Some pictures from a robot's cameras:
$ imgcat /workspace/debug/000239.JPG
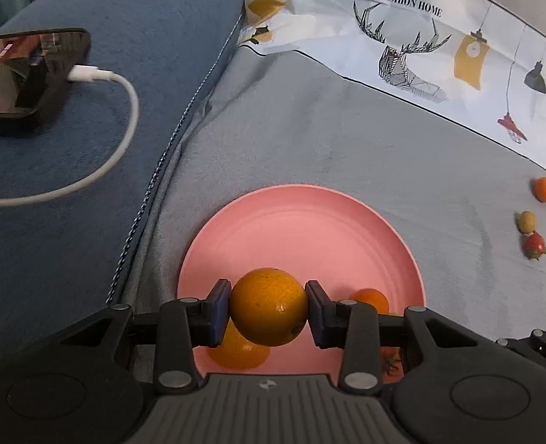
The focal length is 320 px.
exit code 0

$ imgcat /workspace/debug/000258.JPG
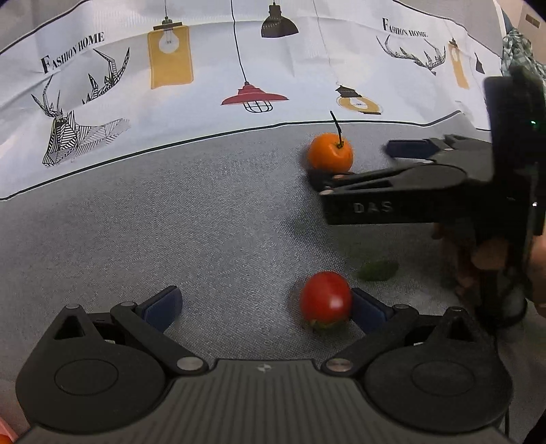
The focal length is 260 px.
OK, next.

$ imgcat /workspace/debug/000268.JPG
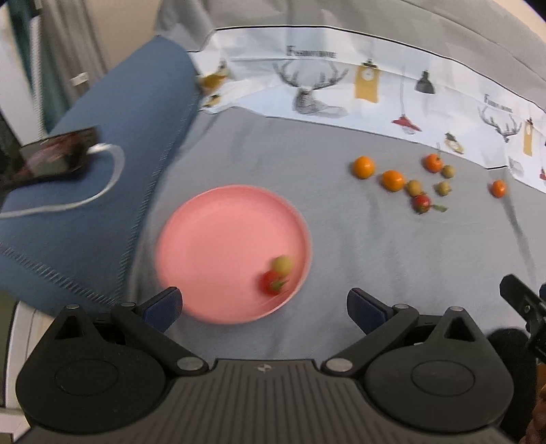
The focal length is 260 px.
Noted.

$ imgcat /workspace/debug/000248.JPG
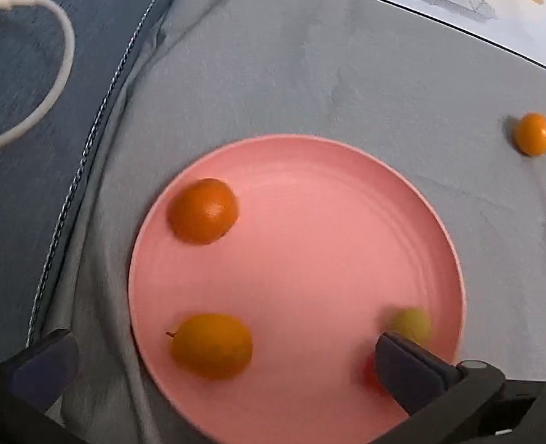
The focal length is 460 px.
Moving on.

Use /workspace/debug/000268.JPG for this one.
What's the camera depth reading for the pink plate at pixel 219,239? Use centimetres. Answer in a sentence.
The estimated depth of the pink plate at pixel 219,239 from the camera is 35.1 centimeters.
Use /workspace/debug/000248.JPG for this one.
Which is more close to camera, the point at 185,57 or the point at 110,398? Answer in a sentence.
Weighing the point at 185,57 against the point at 110,398 for camera distance, the nearer is the point at 110,398.
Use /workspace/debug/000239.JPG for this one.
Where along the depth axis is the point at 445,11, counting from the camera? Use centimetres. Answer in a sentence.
From where the picture was taken, the point at 445,11 is about 40.7 centimeters away.
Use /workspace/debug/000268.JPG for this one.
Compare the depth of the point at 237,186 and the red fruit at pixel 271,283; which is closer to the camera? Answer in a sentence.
Of the two, the point at 237,186 and the red fruit at pixel 271,283, the one nearest the camera is the red fruit at pixel 271,283.
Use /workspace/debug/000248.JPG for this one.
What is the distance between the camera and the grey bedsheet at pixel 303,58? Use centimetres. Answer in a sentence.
From the look of it, the grey bedsheet at pixel 303,58 is 36.3 centimeters from the camera.
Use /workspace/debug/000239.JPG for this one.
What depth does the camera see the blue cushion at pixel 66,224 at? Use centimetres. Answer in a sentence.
The depth of the blue cushion at pixel 66,224 is 14.0 centimeters.
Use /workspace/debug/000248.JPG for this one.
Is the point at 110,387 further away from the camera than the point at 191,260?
no
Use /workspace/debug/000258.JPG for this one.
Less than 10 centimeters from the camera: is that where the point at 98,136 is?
no
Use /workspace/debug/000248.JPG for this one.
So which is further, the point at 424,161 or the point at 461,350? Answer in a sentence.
From the camera's viewpoint, the farther of the point at 424,161 and the point at 461,350 is the point at 424,161.
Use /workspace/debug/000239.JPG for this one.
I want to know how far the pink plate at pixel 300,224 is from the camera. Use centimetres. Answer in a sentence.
The pink plate at pixel 300,224 appears at a camera distance of 27.8 centimeters.
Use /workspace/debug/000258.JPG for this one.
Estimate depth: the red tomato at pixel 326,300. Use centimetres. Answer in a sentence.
The camera's distance to the red tomato at pixel 326,300 comes out to 13.1 centimeters.
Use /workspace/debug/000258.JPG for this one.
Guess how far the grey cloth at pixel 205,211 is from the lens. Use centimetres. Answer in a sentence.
The camera sees the grey cloth at pixel 205,211 at a depth of 18.5 centimeters.
